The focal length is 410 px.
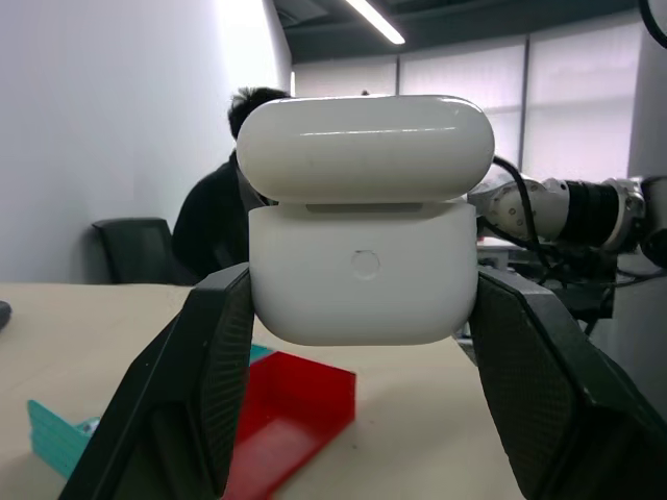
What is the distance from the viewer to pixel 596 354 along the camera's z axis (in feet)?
0.200

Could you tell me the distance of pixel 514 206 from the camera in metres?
0.337

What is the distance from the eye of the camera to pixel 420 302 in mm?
87

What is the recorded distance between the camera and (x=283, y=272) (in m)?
0.088

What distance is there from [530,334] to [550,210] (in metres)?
0.312

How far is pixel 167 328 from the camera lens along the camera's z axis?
0.234 ft

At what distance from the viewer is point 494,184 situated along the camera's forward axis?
1.121 ft

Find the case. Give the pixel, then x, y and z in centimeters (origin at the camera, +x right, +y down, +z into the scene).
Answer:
(365,271), at (0.8, 0.4, 8.8)

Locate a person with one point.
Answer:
(224, 208)

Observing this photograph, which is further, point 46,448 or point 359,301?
point 46,448

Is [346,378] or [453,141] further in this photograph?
[346,378]

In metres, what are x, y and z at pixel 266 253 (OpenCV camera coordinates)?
(-0.014, 0.001, 0.089)

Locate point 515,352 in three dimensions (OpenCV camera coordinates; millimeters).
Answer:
(34, 19, 74)

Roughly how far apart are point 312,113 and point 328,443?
247 mm

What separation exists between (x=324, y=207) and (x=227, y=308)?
30 millimetres

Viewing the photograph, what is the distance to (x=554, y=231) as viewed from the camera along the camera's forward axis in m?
0.343

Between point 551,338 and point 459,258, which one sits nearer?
point 551,338

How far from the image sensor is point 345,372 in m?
0.298

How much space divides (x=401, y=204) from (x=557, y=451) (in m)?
0.054
